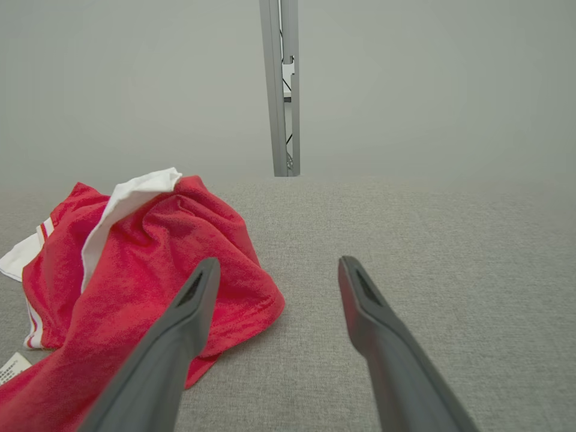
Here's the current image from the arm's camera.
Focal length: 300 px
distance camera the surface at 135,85 67.3cm
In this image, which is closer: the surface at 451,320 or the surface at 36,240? The surface at 451,320
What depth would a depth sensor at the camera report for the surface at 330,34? 61.3cm
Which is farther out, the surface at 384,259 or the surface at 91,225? The surface at 384,259
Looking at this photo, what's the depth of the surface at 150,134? 72.6cm
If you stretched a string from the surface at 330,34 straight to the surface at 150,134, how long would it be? 46.3cm
